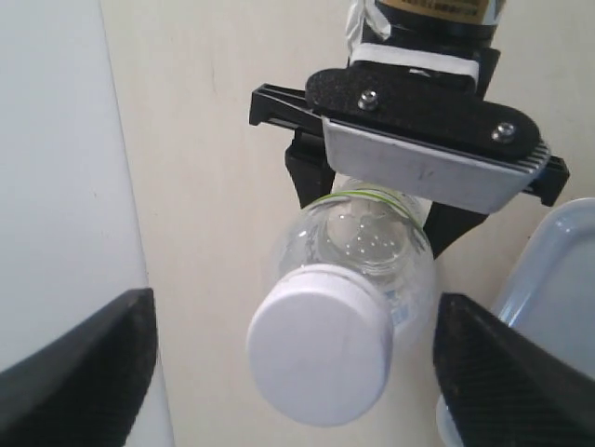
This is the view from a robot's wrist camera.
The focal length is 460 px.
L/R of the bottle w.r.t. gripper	right
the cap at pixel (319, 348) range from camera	0.12 meters
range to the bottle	0.12 meters
